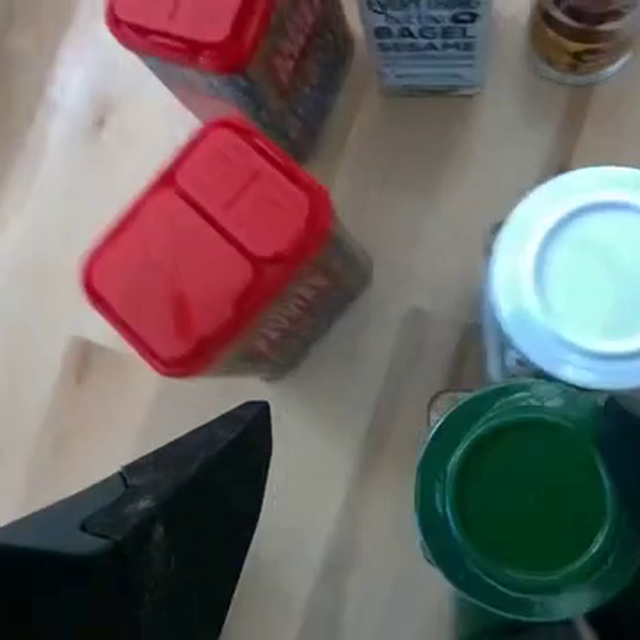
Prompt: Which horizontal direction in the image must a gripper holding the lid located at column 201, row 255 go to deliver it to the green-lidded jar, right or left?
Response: right

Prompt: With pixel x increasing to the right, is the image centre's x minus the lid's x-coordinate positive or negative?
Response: positive

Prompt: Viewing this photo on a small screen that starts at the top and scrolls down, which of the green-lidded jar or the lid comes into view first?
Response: the lid

